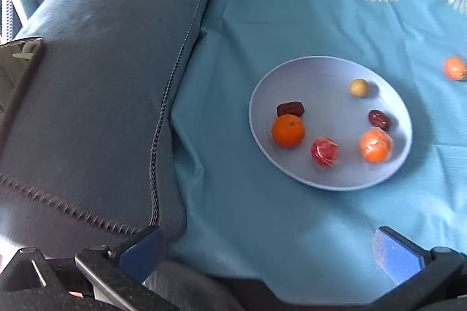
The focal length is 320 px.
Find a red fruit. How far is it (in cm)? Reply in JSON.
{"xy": [324, 149], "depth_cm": 34.3}
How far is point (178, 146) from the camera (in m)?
0.357
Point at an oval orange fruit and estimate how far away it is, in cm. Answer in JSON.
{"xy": [288, 128], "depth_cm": 35.4}
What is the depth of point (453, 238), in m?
0.316
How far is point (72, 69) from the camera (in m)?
0.232
